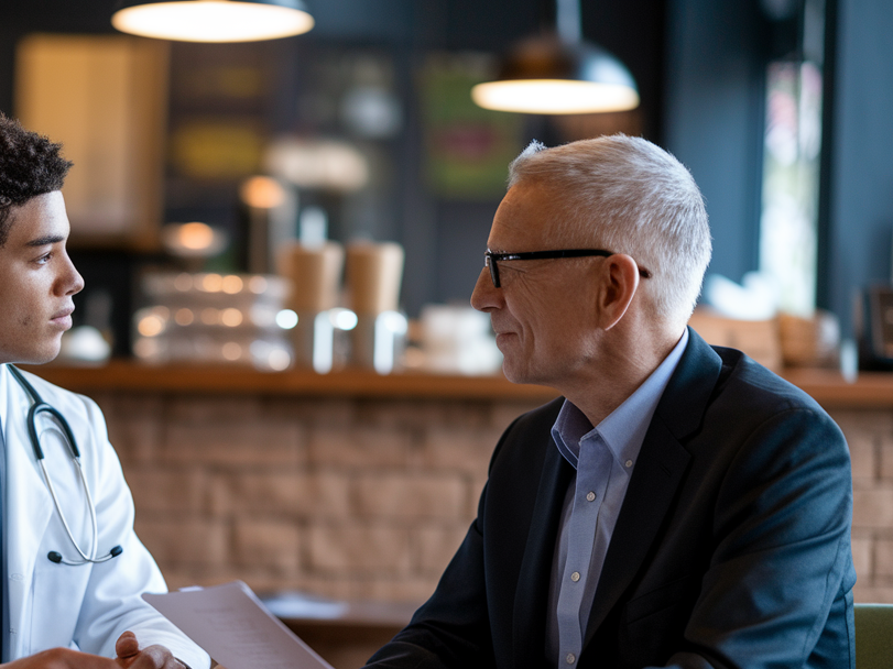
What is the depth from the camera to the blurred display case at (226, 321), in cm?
480.9
